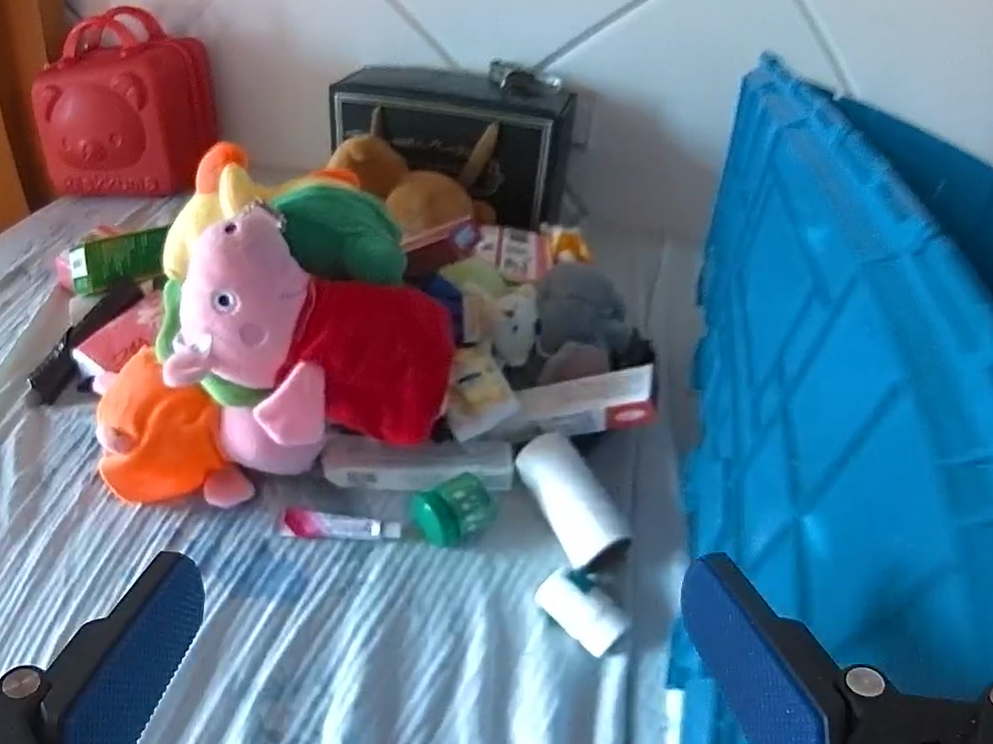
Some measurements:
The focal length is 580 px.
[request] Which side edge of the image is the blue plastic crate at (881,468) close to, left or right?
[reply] Right
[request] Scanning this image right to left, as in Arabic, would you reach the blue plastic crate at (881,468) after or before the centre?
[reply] Before
